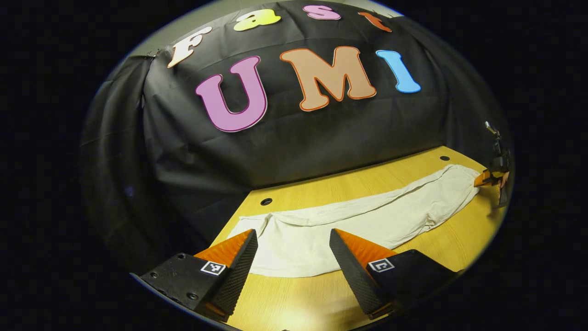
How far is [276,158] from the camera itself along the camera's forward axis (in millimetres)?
595

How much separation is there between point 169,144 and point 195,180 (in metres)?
0.250

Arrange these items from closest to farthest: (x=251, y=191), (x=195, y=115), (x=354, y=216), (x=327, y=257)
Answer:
(x=327, y=257)
(x=354, y=216)
(x=195, y=115)
(x=251, y=191)

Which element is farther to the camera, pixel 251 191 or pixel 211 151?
pixel 251 191

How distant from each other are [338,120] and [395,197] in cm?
36.6

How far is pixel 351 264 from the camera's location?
0.076 meters

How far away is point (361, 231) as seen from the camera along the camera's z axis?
29.1cm

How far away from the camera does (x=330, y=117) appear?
1.658 ft

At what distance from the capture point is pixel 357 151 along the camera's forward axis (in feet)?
1.851

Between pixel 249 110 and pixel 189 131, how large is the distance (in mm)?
295

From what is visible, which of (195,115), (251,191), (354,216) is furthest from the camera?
(251,191)

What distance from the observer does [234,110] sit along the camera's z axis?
1.597ft

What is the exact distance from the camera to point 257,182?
66.0cm

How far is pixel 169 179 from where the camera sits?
580 millimetres

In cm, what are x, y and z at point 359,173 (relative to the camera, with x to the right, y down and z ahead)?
(27.7, 2.1, 57.6)

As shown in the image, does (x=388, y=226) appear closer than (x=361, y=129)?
Yes

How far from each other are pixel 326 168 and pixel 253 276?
1.704ft

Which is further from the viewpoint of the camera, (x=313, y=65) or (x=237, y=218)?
(x=237, y=218)

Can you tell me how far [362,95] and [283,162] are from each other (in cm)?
44.2

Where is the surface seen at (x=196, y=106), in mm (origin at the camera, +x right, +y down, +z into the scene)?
(-406, -297, 461)

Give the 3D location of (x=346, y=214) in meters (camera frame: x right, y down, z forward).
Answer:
(0.144, 0.138, 0.364)

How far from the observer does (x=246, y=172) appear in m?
0.625

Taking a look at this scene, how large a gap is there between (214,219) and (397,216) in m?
0.851
